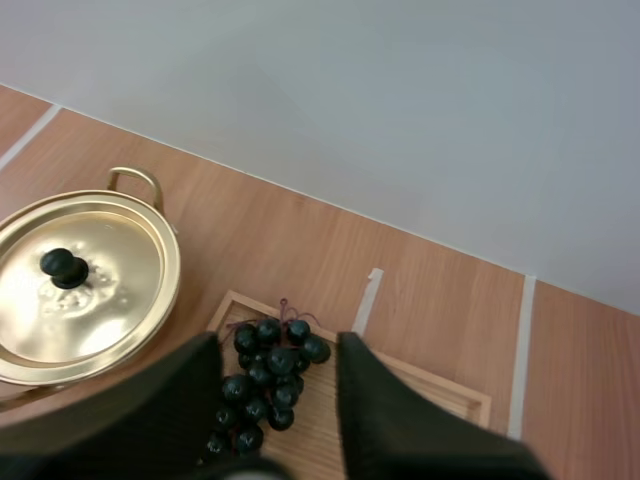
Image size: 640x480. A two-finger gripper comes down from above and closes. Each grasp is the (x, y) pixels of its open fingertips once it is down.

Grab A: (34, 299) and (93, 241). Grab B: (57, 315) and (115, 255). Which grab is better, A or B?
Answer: A

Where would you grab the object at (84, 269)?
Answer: [[19, 300], [114, 245]]

